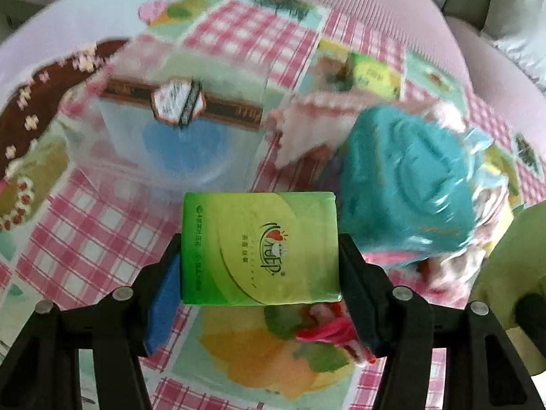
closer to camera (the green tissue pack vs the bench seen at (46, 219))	The green tissue pack.
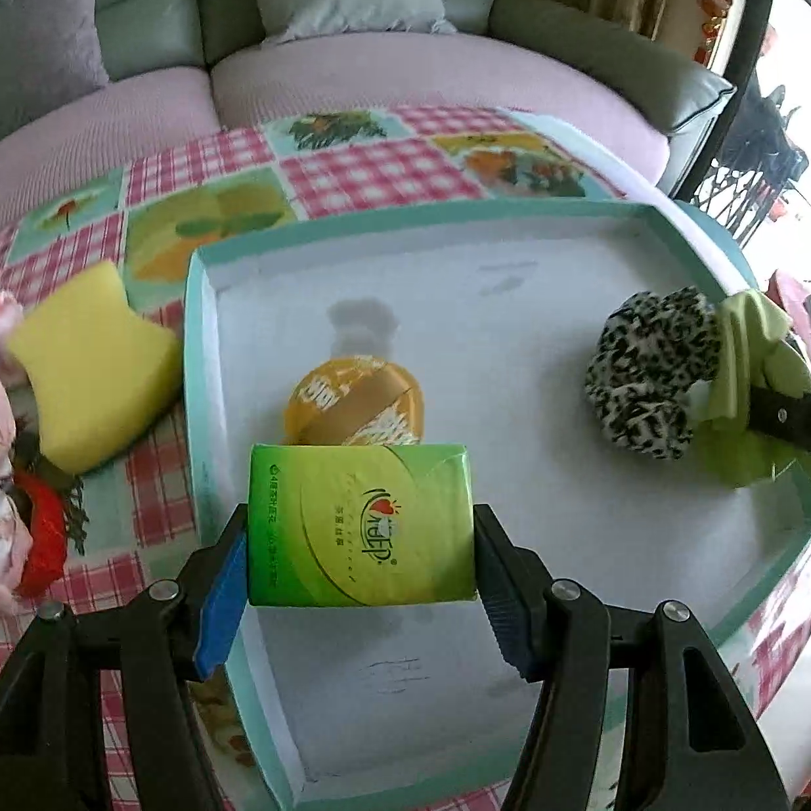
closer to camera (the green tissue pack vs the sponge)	The green tissue pack.
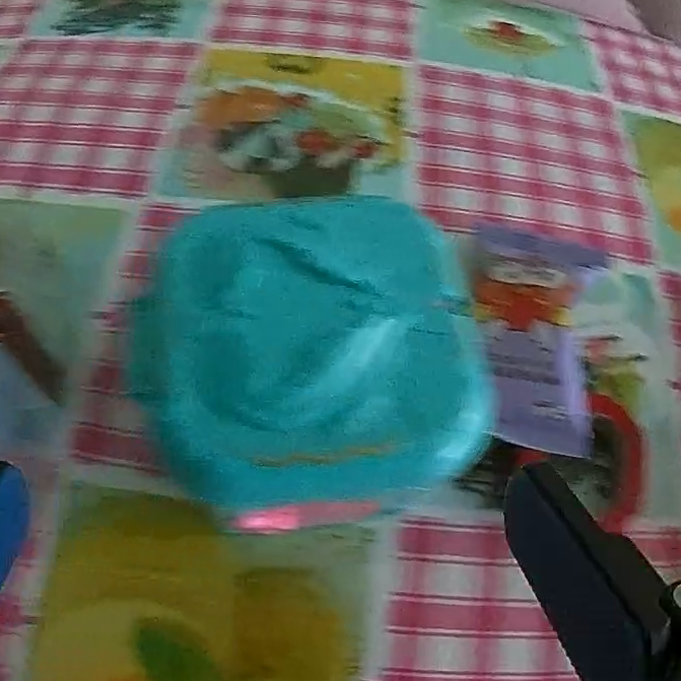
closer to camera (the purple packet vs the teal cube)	The teal cube.
